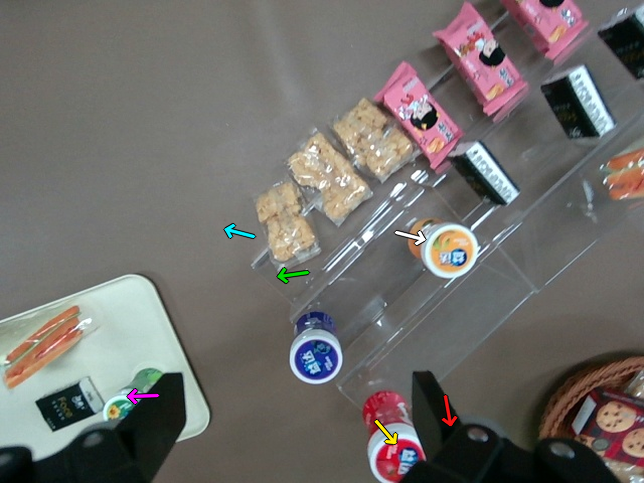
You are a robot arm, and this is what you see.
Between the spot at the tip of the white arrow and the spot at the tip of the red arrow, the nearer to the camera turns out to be the spot at the tip of the red arrow.
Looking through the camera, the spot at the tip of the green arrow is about 564 millimeters away.
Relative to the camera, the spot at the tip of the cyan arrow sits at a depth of 554 millimeters.
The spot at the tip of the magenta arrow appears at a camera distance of 509 millimeters.
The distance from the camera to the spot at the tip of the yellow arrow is 352 millimeters.
